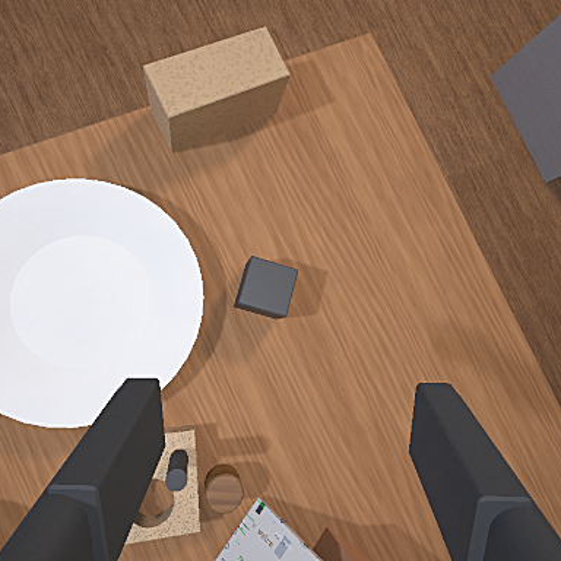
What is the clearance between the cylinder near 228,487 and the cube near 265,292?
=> 0.113 m
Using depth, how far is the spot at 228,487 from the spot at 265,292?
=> 0.135 m
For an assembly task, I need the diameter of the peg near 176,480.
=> 0.013 m
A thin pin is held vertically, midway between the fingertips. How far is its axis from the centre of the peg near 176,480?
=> 0.068 m
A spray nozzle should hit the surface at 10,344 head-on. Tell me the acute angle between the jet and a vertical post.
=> 25°
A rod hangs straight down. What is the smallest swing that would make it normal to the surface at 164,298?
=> 25°
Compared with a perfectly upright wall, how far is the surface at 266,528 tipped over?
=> 45°
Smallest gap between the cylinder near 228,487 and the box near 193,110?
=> 0.242 m
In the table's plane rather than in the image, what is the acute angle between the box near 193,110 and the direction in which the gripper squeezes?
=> 28°
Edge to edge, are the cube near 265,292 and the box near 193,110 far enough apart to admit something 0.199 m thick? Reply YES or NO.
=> NO
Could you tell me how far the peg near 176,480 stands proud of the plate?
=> 0.046 m
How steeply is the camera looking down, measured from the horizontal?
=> 76°
